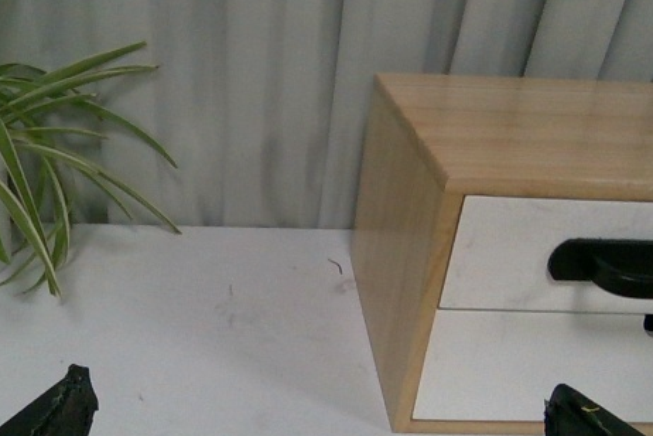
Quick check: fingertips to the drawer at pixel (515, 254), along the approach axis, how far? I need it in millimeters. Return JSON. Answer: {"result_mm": 220}
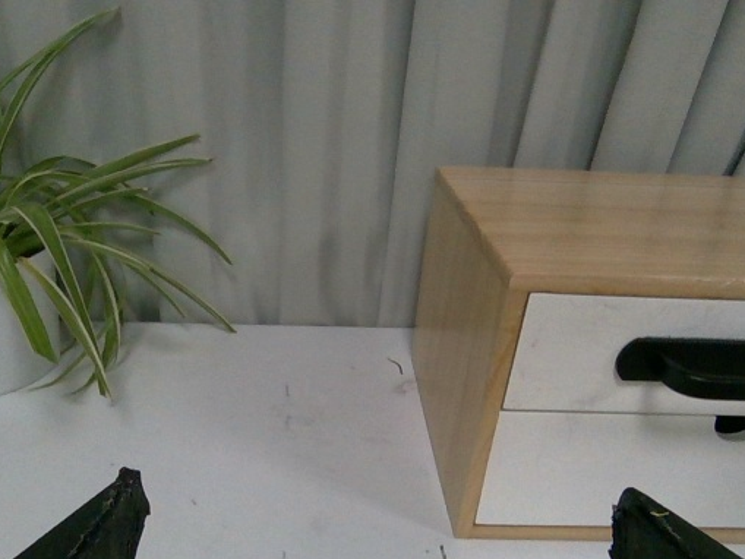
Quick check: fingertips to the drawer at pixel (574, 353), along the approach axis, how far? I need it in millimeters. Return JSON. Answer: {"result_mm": 220}
